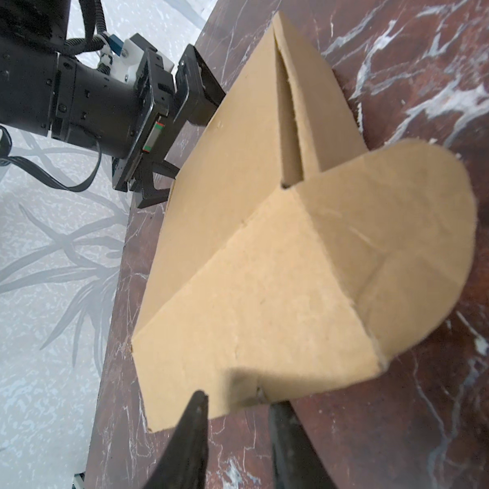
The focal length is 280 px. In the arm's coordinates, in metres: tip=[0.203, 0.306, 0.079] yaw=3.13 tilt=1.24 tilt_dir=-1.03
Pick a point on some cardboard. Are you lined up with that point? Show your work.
Cardboard: at (313, 257)
Going straight down, the gripper lands at: (244, 403)
Gap right in the image ≈ 0.044 m
Gap up in the image ≈ 0.035 m
Image right, in the arm's axes = (cos(yaw), sin(yaw)) = (cos(3.13), sin(3.13)) = (-1.000, 0.012)
Image up, in the arm's axes = (-sin(yaw), cos(yaw)) = (-0.012, -1.000)
Move = gap right · image right + gap up · image up = 0.044 · (-1.000, 0.012) + 0.035 · (-0.012, -1.000) = (-0.044, -0.034) m
New position = tip + move = (0.203, 0.306) + (-0.044, -0.034) = (0.159, 0.272) m
Length of the move = √((-0.044)² + (-0.034)²) = 0.056 m
Lined up (within 0.02 m)? 0.056 ≥ 0.02, so no
